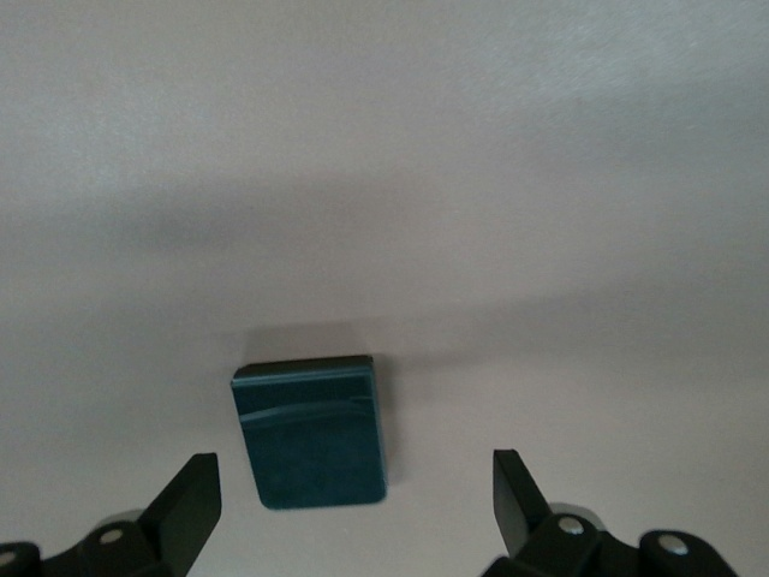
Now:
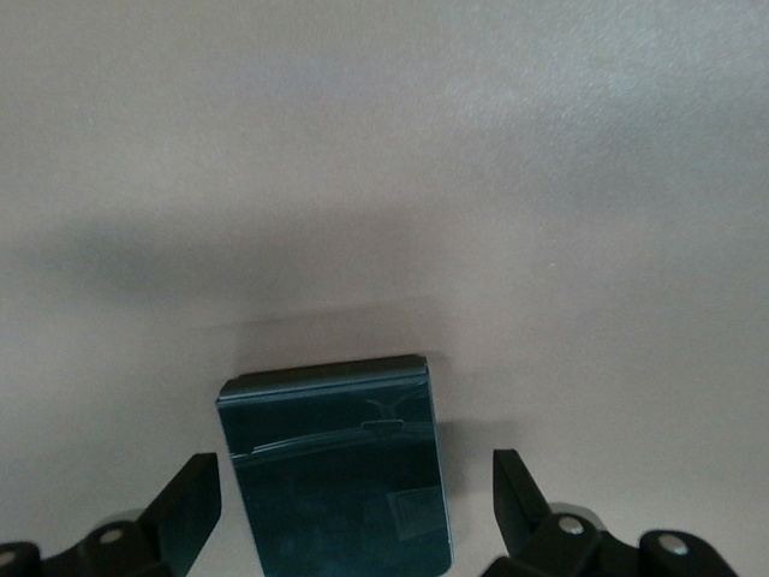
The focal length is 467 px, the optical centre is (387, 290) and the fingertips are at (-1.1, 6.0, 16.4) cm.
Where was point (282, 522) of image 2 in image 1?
[274, 464]
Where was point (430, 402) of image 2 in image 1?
[371, 388]
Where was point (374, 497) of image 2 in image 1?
[336, 449]
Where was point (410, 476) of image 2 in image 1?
[359, 437]
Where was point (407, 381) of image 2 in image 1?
[358, 374]
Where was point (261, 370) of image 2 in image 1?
[261, 362]
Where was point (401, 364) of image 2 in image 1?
[356, 362]
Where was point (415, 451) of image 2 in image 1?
[361, 421]
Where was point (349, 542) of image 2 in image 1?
[318, 478]
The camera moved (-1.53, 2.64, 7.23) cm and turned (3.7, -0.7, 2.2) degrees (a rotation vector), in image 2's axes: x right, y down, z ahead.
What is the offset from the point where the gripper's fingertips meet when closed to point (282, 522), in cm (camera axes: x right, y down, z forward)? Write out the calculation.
In image 1: (274, 464)
Lens distortion: small
Without the rotation = (274, 464) rotated by (-3.7, 0.7, -2.2) degrees = (285, 503)
Disparity in y = 503 - 522 = -19 px
Pixels from centre = 503 - 290 = 213 px
Depth = (focal length * move down - pixels from centre * move ahead) / disparity = (467 * 2.64 - 213 * 7.23) / (-19) = (1232.88 - 1539.99) / (-19) = -307.11 / (-19) = 16.2 cm
Right of the camera = (x - centre x) * depth / focal length = (282 - 387) * 16.2 / 467 = -3.6 cm
Down from the camera = (y - centre y) * depth / focal length = (522 - 290) * 16.2 / 467 = 8.0 cm
From the fingertips = (right, down, depth) - fingertips = (-3.6, 8.0, 16.2) - (-1.1, 6.0, 16.4) = (-2.5, 2.0, -0.2) cm
Between the fingers? no
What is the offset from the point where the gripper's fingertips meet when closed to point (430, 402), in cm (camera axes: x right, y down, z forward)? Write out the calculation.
In image 1: (371, 388)
Lens distortion: small
Without the rotation = (371, 388) rotated by (-3.7, 0.7, -2.2) degrees = (381, 420)
Disparity in x = 381 - 430 = -49 px
Pixels from centre = 381 - 387 = -6 px
Depth = (focal length * move right - pixels from centre * move ahead) / disparity = (467 * (-1.53) - (-6) * 7.23) / (-49) = (-714.51 - (-43.38)) / (-49) = -671.13 / (-49) = 13.7 cm
Right of the camera = (x - centre x) * depth / focal length = (430 - 387) * 13.7 / 467 = 1.3 cm
Down from the camera = (y - centre y) * depth / focal length = (402 - 290) * 13.7 / 467 = 3.3 cm
From the fingertips = (right, down, depth) - fingertips = (1.3, 3.3, 13.7) - (-1.1, 6.0, 16.4) = (2.4, -2.7, -2.7) cm
Between the fingers? no
